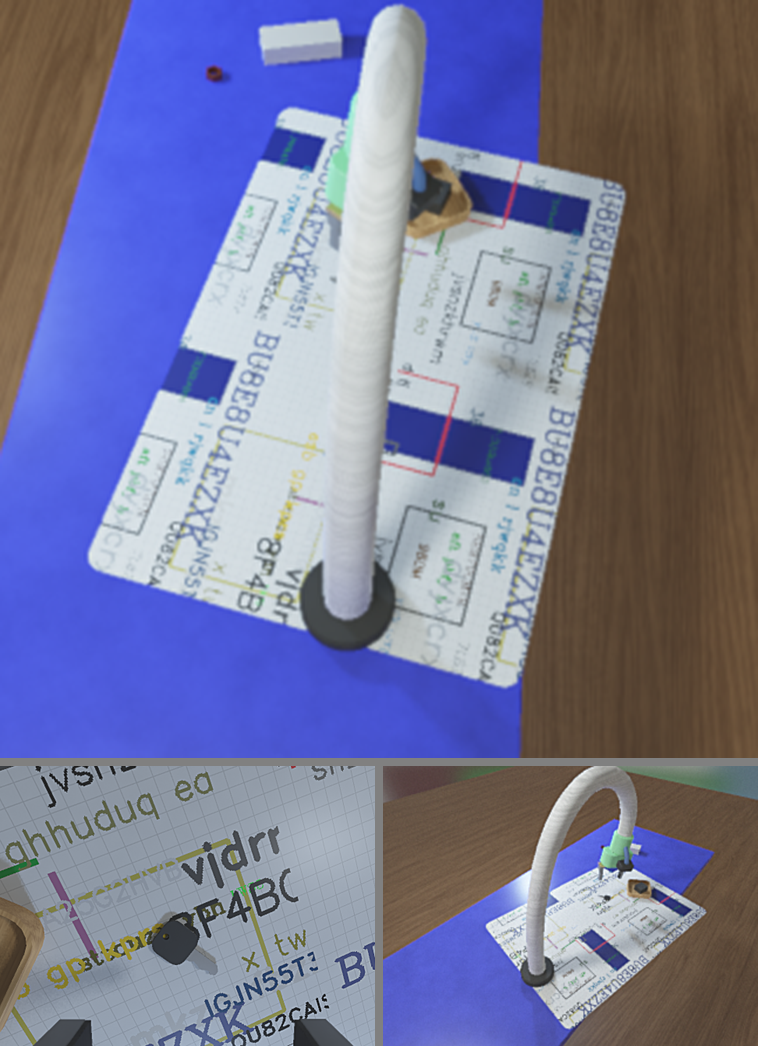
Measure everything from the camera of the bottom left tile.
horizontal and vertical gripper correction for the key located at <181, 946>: left by 0.7 centimetres / up by 0.7 centimetres
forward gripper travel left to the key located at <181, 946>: 7.8 centimetres
